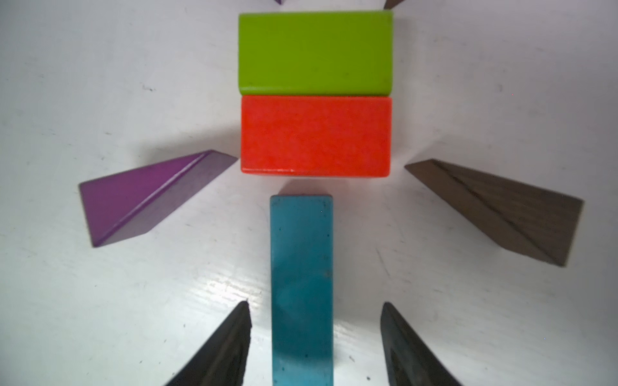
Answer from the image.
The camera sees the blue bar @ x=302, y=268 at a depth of 0.103 m.
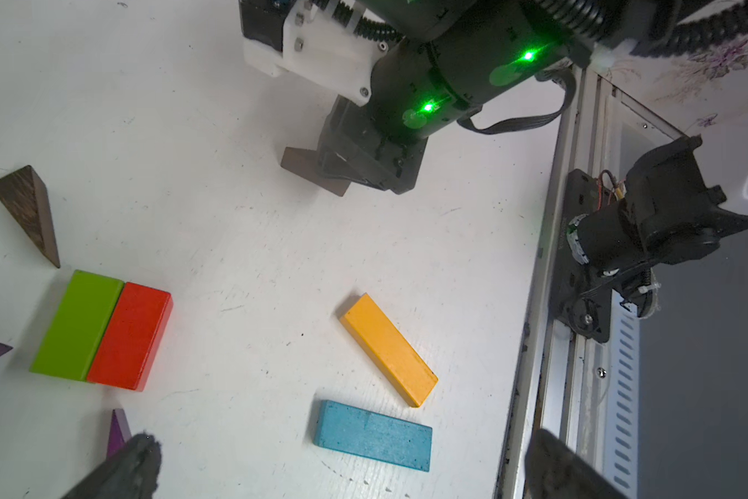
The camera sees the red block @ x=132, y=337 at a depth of 0.236 m.
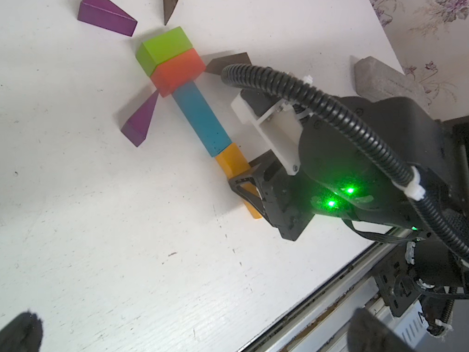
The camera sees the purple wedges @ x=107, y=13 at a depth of 0.348 m.
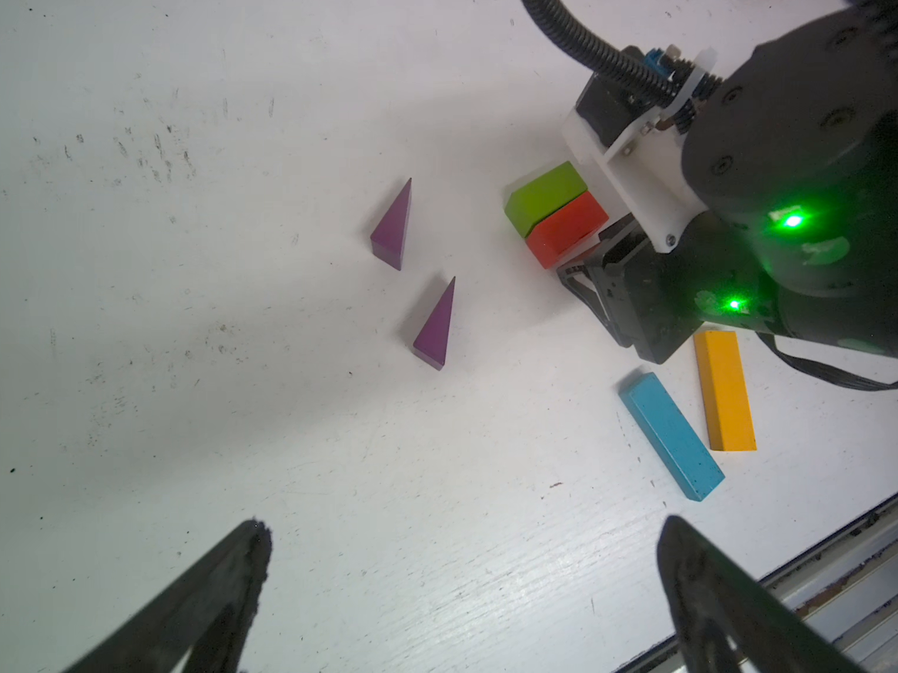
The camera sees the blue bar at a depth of 0.301 m.
